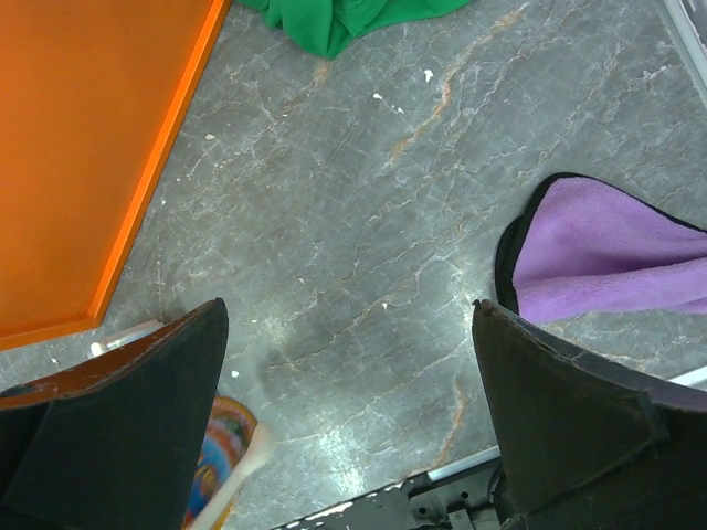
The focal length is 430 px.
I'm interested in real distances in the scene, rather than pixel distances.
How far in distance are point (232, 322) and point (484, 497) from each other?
0.893 feet

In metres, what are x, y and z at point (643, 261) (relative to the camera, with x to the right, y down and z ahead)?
(0.224, -0.004, 0.330)

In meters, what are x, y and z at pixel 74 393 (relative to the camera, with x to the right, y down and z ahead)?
(-0.048, 0.022, 0.074)

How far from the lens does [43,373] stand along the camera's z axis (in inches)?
17.26

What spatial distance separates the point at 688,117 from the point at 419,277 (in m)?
0.253

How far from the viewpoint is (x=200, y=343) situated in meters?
0.123

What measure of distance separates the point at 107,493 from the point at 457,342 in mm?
330

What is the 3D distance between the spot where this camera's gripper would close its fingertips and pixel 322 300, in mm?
247

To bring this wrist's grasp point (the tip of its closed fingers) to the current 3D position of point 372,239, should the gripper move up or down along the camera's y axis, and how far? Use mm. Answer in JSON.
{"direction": "up", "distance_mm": 41}

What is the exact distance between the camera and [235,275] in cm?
40.5

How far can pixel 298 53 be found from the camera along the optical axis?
0.390 m

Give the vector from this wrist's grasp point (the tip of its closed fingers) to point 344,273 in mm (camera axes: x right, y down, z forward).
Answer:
(-6, -11, 241)

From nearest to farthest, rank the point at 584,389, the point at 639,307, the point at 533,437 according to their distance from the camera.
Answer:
the point at 584,389
the point at 533,437
the point at 639,307

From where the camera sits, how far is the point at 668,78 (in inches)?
13.66

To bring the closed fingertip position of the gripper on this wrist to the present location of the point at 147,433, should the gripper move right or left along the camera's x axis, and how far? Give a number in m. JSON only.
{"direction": "left", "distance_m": 0.043}

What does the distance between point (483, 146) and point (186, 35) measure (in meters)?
0.275

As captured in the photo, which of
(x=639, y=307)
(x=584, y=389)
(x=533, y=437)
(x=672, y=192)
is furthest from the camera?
(x=672, y=192)

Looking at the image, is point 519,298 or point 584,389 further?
point 519,298

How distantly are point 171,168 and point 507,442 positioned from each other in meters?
0.392

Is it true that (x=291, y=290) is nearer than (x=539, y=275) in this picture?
No

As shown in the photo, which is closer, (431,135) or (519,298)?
(519,298)

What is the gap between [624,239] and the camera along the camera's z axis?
335 millimetres

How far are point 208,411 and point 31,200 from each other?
264 mm

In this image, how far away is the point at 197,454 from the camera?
4.77 inches

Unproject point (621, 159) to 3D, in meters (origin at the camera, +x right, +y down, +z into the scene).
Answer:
(0.222, -0.089, 0.354)

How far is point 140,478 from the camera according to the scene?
0.090 metres

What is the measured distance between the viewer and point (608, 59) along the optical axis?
0.353m
